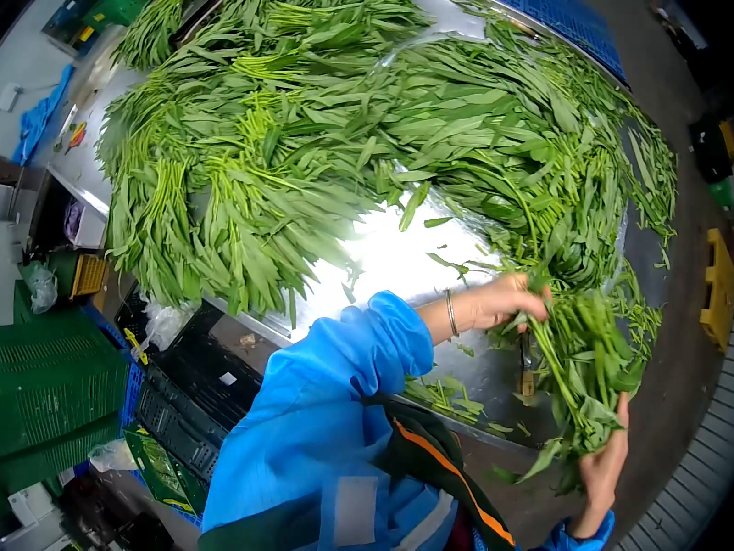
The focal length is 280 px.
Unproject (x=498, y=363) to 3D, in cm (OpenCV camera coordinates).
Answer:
(26.5, 17.1, 49.9)

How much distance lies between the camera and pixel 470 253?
50.1 centimetres

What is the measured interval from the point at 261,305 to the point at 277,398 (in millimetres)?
321

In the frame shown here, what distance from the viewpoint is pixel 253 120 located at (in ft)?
1.56

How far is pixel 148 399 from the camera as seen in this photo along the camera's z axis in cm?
91.4

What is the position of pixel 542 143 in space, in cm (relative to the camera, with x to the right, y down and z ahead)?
(27.1, -20.0, 33.4)

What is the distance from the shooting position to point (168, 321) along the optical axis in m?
1.17

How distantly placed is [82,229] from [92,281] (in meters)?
0.64

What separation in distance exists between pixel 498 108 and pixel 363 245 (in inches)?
13.61

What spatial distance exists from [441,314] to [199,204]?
53.8 centimetres

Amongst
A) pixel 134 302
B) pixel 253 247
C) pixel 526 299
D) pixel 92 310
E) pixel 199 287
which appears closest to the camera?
pixel 526 299

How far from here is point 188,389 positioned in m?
0.88

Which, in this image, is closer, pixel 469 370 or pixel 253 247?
pixel 253 247

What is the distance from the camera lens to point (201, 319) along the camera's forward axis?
1114 millimetres

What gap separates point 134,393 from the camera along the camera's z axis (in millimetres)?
1345

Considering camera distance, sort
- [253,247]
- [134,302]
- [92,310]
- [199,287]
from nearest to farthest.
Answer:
[253,247]
[199,287]
[134,302]
[92,310]

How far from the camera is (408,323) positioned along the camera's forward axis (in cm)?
31.0

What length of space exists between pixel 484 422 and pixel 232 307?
0.56 m

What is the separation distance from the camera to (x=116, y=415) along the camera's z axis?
1.43 m

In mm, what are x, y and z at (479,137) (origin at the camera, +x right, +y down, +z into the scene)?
(177, -213, 376)

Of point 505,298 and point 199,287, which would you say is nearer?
point 505,298

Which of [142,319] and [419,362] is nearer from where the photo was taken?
[419,362]

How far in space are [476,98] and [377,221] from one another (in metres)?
0.29
